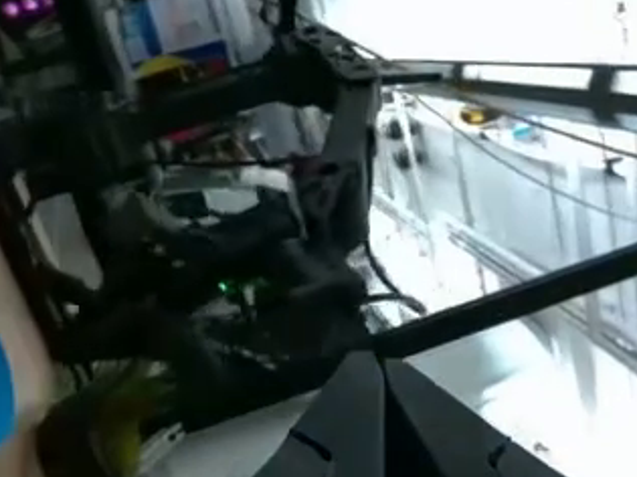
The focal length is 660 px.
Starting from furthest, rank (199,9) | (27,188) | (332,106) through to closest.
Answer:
(199,9) → (27,188) → (332,106)

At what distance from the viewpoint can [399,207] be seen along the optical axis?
5764 mm

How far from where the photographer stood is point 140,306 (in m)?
0.539

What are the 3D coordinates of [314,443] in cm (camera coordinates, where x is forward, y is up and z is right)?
(7.2, -2.3, 0.0)

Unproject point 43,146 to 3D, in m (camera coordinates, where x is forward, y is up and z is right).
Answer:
(0.728, 0.101, -0.302)

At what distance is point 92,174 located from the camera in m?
0.725

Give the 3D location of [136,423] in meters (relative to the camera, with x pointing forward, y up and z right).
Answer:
(0.842, -0.241, -0.236)

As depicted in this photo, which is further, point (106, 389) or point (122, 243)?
point (106, 389)

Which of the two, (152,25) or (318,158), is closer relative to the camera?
(318,158)

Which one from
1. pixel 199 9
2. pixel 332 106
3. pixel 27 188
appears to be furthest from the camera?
pixel 199 9

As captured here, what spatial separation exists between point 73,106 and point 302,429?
71.1cm

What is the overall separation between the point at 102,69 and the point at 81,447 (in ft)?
2.294

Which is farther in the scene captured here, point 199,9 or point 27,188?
point 199,9

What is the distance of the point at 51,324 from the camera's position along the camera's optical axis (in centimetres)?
100.7

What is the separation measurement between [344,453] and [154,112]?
2.258ft

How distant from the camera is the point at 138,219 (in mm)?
550

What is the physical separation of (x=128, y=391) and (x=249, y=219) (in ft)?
1.357

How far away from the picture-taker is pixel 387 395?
0.288 ft

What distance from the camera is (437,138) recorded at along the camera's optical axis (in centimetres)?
576.1

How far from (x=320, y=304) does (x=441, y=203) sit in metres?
5.334

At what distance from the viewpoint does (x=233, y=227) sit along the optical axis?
20.81 inches

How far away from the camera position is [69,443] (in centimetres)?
78.9

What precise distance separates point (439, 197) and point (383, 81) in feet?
16.784
